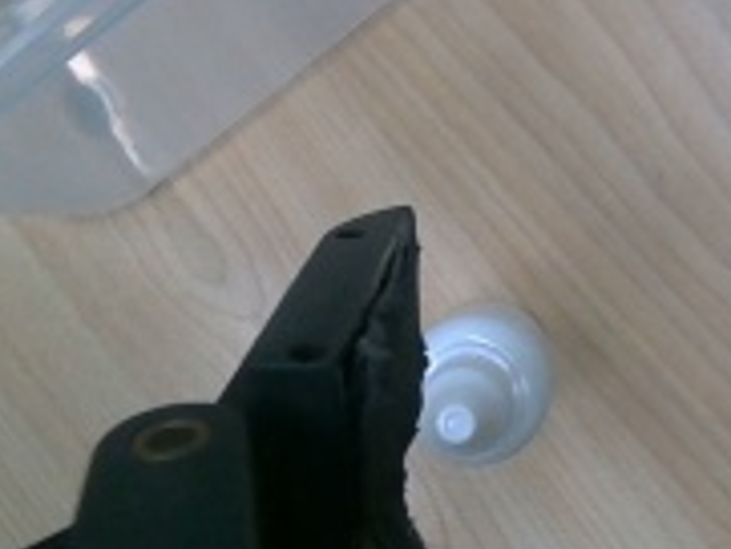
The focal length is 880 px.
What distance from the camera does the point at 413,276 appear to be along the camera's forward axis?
10.3 centimetres

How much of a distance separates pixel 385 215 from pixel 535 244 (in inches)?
4.81

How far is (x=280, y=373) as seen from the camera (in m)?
0.073

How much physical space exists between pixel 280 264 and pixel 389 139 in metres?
0.043

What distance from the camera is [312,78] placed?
0.231 metres

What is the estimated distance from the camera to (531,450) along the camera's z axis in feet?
0.733

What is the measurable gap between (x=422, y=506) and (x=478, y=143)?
0.308 ft

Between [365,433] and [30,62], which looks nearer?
[365,433]

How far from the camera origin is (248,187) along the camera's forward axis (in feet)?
0.773

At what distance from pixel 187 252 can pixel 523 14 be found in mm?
106

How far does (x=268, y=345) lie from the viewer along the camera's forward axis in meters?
0.077

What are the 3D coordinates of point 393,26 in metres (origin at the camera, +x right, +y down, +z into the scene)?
(0.008, -0.064, 0.226)

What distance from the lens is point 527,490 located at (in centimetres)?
22.4

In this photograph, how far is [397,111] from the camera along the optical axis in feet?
0.744

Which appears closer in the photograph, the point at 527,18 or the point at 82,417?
the point at 527,18

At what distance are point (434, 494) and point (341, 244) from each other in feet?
0.478

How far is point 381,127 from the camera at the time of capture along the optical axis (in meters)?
0.228

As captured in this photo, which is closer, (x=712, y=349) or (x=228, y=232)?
(x=712, y=349)

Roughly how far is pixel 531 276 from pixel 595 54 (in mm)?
60

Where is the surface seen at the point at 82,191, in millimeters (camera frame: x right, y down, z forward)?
(-64, -20, 221)

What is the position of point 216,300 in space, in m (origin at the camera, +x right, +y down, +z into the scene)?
(-0.037, 0.006, 0.239)

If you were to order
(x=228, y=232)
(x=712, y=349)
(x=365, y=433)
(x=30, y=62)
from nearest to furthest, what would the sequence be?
(x=365, y=433) < (x=30, y=62) < (x=712, y=349) < (x=228, y=232)

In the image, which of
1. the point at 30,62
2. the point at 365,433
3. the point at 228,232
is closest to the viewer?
the point at 365,433
